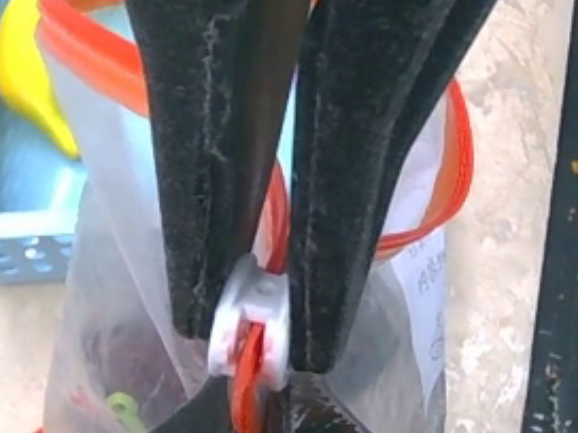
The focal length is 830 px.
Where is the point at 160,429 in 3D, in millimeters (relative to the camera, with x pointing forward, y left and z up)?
(96, 15, -25)

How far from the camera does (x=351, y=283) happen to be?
93 millimetres

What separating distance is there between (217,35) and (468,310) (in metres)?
0.344

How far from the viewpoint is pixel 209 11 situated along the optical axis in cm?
7.3

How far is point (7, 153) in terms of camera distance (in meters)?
0.413

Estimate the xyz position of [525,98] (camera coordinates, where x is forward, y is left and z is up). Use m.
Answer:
(0.458, -0.133, 0.066)

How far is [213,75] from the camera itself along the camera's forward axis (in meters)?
0.078

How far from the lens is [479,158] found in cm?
43.8

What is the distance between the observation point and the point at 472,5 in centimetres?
7.8

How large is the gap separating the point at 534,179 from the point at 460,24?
0.374m

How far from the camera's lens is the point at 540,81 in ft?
1.523

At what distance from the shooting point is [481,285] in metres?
0.406

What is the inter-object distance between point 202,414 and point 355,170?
3.9 cm

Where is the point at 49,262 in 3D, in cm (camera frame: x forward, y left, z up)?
(36.0, 10.3, -2.0)

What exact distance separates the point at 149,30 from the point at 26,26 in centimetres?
35.6

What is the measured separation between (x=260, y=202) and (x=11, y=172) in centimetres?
33.9

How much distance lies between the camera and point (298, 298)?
9.5cm

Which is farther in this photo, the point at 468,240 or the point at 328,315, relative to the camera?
the point at 468,240

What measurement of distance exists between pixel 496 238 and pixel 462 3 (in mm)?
354
